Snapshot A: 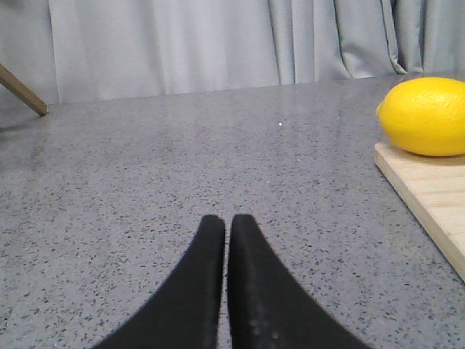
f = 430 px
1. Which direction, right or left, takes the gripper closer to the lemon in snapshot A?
right
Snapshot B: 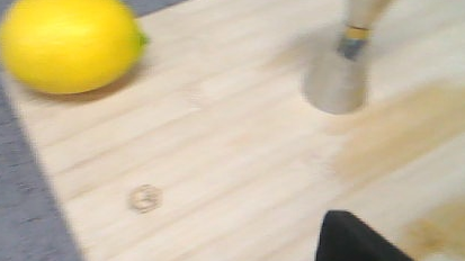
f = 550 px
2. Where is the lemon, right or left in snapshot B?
left
